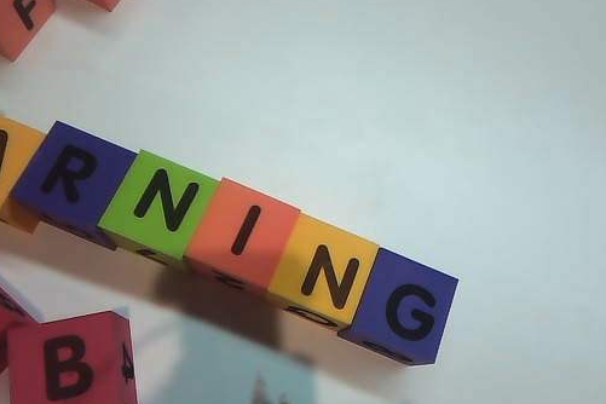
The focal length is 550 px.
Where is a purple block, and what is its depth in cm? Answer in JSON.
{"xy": [399, 319], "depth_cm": 30.7}
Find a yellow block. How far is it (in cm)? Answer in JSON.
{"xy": [319, 281], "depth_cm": 30.7}
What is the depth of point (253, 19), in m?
0.408
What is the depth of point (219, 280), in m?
0.336
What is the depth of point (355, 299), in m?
0.307
